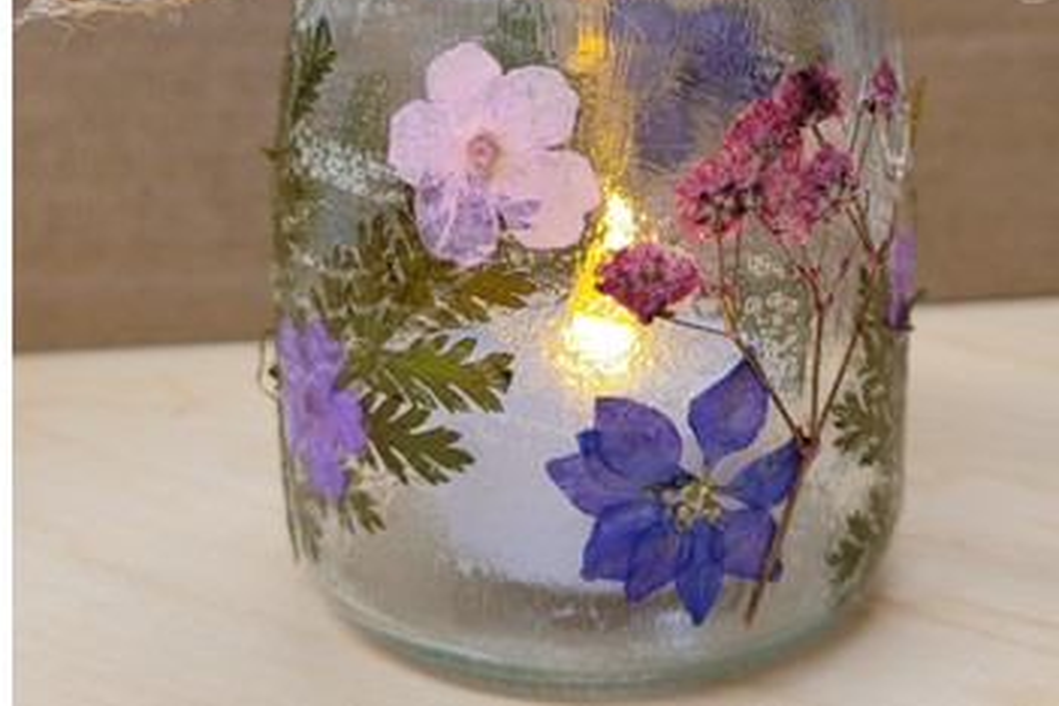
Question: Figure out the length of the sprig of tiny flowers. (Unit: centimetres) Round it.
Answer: 7 cm

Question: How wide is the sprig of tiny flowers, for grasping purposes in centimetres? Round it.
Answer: 3 cm

